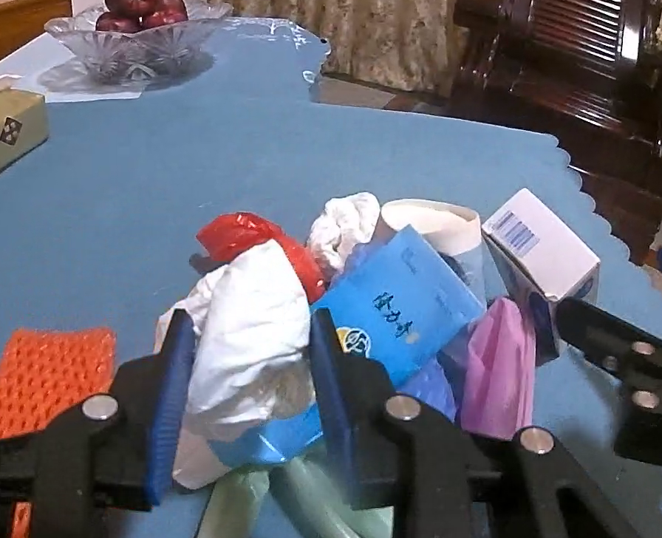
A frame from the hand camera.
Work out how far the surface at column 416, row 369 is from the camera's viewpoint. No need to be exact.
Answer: Around 6in.
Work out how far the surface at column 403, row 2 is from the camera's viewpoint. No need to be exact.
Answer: Around 73in.
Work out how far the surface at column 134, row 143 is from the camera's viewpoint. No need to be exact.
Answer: Around 15in.
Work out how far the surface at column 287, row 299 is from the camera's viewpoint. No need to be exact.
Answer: Around 5in.
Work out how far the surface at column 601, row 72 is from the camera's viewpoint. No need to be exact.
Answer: Around 55in.
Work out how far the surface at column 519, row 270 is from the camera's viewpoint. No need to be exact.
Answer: Around 8in.
